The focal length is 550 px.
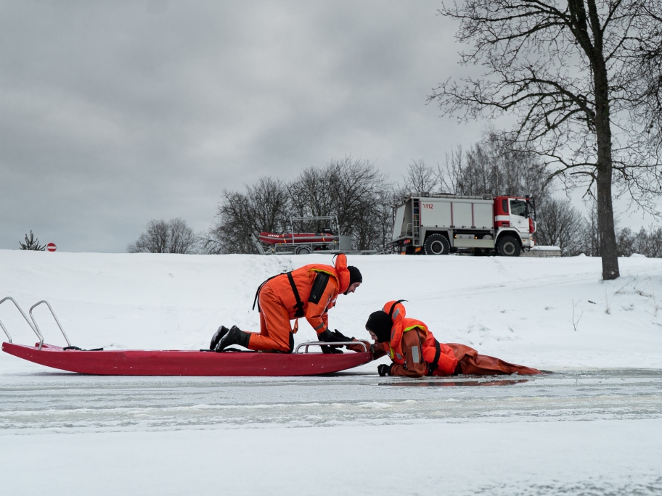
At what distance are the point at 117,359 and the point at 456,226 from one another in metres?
20.9

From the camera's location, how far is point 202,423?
2.98 metres

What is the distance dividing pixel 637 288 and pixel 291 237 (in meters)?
18.2

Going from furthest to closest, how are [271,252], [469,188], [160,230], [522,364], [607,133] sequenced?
[160,230] → [469,188] → [271,252] → [607,133] → [522,364]

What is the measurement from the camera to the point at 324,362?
20.7 feet

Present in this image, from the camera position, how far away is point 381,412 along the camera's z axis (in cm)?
336

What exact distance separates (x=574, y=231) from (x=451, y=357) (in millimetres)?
50725

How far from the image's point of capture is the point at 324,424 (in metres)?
2.96

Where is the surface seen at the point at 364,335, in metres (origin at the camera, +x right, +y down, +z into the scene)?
(0.71, 1.83, 11.47)

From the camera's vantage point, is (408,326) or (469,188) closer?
(408,326)

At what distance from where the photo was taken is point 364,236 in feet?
140

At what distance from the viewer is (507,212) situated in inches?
993

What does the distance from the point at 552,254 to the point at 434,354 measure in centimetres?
2323

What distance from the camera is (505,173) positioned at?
39766mm

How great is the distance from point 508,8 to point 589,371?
12.7 metres

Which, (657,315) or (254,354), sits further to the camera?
(657,315)

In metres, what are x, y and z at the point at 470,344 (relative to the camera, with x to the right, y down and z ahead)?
(2.61, 1.81, 10.16)

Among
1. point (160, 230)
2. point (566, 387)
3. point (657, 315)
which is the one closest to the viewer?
point (566, 387)

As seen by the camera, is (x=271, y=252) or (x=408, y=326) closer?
(x=408, y=326)

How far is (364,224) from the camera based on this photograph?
140ft

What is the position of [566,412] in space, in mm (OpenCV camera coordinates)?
(1449, 1011, 3330)

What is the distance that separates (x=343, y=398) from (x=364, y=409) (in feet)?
1.88

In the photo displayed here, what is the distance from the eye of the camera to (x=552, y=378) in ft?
17.8
